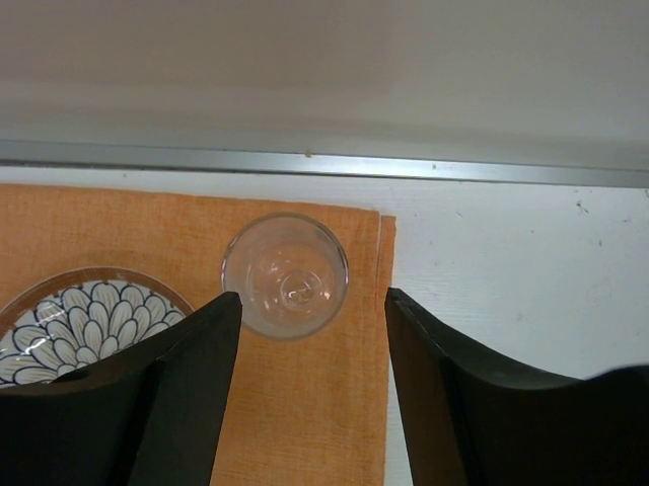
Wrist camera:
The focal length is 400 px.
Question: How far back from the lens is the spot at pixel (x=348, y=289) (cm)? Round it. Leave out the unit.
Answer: 37

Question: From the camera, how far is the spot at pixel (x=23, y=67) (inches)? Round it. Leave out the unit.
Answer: 11

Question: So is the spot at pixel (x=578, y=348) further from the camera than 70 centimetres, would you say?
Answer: No

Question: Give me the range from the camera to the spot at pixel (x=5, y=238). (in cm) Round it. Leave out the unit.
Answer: 36

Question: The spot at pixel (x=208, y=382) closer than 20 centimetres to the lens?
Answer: Yes

